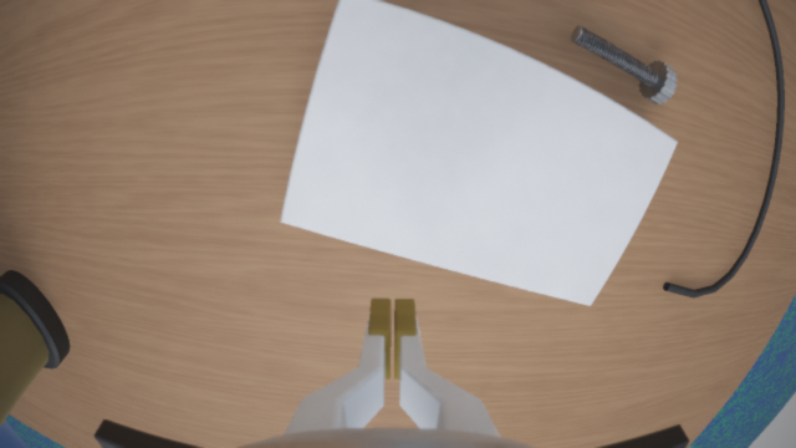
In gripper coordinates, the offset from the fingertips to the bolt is 11 cm to the right, 8 cm up and 5 cm forward.
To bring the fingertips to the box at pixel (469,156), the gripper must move 3 cm to the right, 4 cm up and 3 cm forward.
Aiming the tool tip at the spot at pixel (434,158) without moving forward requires 1 cm to the right and 4 cm up.
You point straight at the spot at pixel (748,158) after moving 21 cm to the right and 5 cm up.
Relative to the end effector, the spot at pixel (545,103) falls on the right.
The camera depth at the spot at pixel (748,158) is 15 cm.
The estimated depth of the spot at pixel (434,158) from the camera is 12 cm.
